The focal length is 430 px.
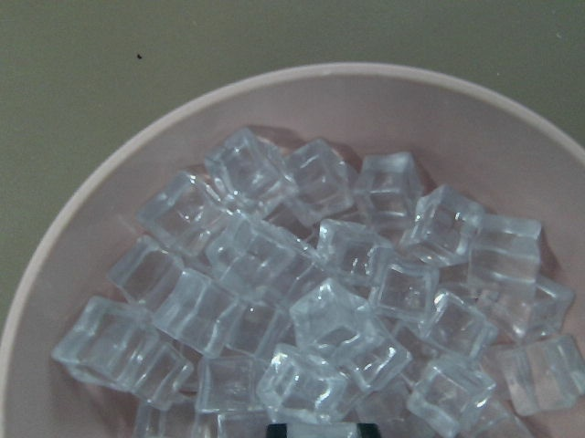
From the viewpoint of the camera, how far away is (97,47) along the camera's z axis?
0.220 metres

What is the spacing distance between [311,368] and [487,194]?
92 millimetres

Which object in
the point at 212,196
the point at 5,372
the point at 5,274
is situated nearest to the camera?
the point at 5,372

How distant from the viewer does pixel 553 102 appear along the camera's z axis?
8.75 inches

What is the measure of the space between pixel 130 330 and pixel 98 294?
1.7cm

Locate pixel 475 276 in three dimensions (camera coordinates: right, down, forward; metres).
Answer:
(0.069, 0.021, 0.161)

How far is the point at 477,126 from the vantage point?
134 millimetres

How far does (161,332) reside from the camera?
0.150m

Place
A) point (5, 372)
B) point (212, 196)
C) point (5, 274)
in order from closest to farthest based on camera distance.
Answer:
point (5, 372), point (212, 196), point (5, 274)

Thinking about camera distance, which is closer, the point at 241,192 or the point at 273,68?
the point at 241,192

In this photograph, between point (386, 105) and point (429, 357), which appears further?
point (429, 357)

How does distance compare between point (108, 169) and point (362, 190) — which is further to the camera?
point (362, 190)

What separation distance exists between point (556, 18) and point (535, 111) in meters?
0.052

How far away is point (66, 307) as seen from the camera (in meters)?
0.134

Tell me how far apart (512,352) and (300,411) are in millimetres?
82

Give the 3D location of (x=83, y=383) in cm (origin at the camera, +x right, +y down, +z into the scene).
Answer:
(-7.1, 5.5, 14.5)

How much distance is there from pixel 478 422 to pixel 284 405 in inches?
2.90

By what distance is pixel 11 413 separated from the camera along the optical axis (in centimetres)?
11.7

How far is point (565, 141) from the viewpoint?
4.78 inches

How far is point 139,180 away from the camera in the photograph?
0.437 ft

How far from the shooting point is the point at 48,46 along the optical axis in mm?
219

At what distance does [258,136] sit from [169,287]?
0.062 m

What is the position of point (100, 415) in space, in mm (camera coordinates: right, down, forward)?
(-69, 69, 151)
